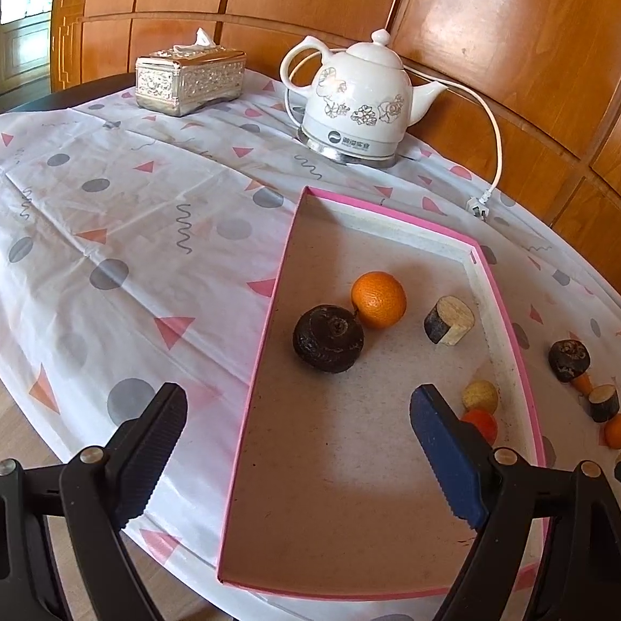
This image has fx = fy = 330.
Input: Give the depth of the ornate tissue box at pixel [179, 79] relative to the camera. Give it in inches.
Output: 15.4 inches
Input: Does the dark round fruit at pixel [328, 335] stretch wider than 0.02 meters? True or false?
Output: true
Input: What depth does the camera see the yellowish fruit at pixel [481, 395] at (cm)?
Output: 18.4 centimeters
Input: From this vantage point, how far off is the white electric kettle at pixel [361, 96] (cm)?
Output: 35.4 centimeters
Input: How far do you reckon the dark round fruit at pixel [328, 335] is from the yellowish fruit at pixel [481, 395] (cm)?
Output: 11.1 centimeters
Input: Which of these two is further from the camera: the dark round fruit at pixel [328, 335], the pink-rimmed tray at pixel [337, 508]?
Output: the dark round fruit
